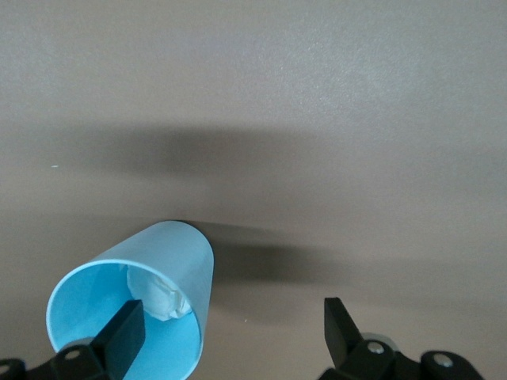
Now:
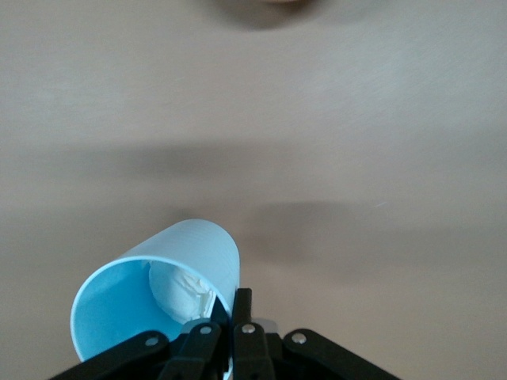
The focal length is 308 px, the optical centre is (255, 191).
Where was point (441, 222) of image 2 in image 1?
[124, 197]
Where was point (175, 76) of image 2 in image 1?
out of view
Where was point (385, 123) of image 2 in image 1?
[38, 59]
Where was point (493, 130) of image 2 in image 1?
[170, 81]
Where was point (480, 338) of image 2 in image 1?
hidden
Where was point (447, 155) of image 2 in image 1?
[120, 110]
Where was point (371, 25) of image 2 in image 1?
out of view
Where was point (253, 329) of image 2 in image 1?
on the gripper
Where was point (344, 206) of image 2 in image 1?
[7, 164]
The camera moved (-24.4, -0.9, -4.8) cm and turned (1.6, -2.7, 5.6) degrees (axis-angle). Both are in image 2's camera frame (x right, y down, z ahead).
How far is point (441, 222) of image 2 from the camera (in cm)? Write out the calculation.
In image 1: (124, 197)
Lens distortion: small
Without the rotation = (124, 197) rotated by (-1.6, 2.7, -5.6) degrees = (142, 217)
Disparity in x = 142 - 441 = -299 px
Pixels from centre = 142 - 255 = -113 px
Depth = (focal length * move right - pixels from centre * move ahead) / disparity = (308 * (-24.4) - (-113) * (-4.8)) / (-299) = (-7515.2 - 542.4) / (-299) = -8057.6 / (-299) = 26.9 cm
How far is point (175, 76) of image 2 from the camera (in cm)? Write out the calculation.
In image 1: out of view, so can't triangulate
Depth by eye ~ 25.6 cm
